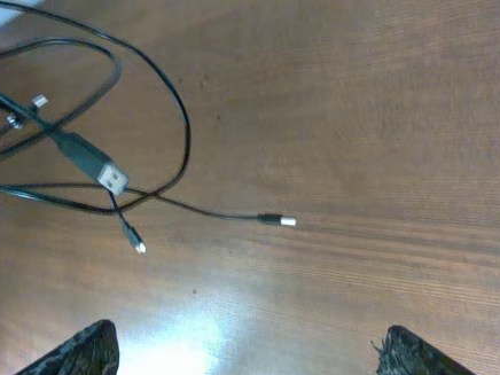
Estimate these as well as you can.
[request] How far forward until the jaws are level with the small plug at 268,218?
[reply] 28.8 cm
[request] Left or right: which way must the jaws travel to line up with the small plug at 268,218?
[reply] right
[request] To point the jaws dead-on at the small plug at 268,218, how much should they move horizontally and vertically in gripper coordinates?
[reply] right 1.4 cm / down 10.8 cm
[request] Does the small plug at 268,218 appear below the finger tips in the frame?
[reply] no
